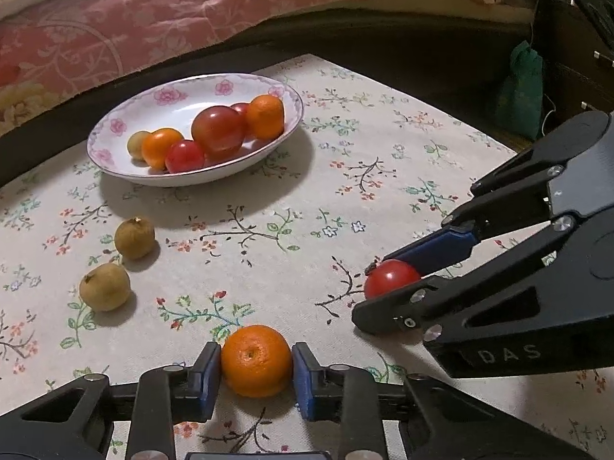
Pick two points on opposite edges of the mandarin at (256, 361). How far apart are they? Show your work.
Physical size: about 2.9 cm
Edge pixels: (256, 325), (256, 398)
Size in pixels = 398 - 325 = 73 px
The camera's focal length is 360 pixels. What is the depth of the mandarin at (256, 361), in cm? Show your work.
Depth = focal length * physical size / size in pixels = 360 * 2.9 / 73 = 14.3 cm
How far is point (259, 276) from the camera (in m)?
0.20
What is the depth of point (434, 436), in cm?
6.2
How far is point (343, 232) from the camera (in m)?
0.22
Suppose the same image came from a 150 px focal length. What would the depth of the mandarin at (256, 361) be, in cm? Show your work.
Depth = focal length * physical size / size in pixels = 150 * 2.9 / 73 = 6.0 cm
